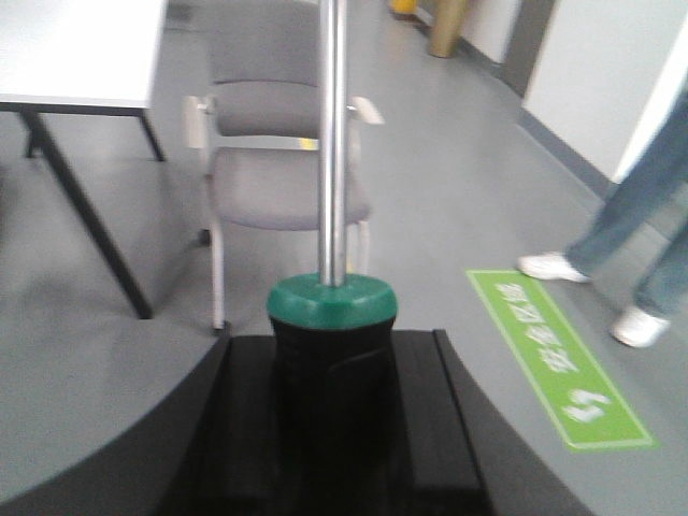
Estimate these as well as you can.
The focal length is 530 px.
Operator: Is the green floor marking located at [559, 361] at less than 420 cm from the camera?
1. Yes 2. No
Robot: 1.
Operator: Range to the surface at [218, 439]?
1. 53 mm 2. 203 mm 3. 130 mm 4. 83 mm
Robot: 4.
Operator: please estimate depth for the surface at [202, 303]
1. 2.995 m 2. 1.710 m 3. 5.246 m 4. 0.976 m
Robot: 2.
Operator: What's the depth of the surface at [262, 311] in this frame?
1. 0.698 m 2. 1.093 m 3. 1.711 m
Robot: 3.
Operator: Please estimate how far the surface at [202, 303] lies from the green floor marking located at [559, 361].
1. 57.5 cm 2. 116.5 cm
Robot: 2.
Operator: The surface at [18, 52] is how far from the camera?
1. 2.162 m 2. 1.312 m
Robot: 2.
